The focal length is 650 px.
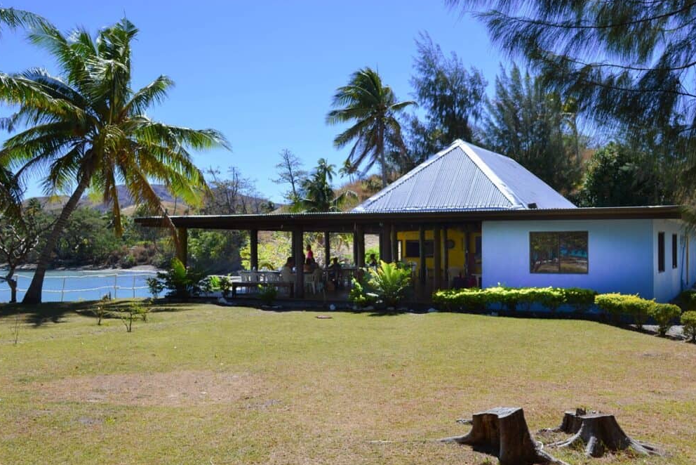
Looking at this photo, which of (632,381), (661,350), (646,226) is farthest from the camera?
(646,226)

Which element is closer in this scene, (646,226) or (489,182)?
(646,226)

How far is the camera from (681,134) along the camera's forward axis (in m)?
4.78

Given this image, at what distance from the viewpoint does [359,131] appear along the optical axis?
115 ft

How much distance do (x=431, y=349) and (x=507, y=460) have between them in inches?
227

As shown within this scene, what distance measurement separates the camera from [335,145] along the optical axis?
116 ft

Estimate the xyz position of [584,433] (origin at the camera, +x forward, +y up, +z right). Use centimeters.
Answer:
(526, -164, 192)

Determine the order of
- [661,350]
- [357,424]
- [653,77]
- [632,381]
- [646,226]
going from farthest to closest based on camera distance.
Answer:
[646,226]
[661,350]
[632,381]
[357,424]
[653,77]

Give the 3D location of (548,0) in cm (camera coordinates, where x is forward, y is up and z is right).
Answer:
(494, 177, 153)

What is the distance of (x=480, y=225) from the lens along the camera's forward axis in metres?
23.3

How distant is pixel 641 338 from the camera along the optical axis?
473 inches

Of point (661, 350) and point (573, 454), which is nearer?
point (573, 454)

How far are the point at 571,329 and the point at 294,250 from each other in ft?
34.1

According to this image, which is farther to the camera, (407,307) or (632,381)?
(407,307)

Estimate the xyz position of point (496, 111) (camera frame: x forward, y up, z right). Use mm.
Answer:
(41917, 7845, 9620)

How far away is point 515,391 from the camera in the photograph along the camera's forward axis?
7572 millimetres

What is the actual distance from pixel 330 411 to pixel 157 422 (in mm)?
1728

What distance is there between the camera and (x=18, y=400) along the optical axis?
278 inches

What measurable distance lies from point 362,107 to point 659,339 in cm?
2420

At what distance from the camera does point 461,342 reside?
11385 millimetres

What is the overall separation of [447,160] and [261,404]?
1785 centimetres

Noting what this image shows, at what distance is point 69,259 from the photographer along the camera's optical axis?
185ft

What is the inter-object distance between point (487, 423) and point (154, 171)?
1624 centimetres
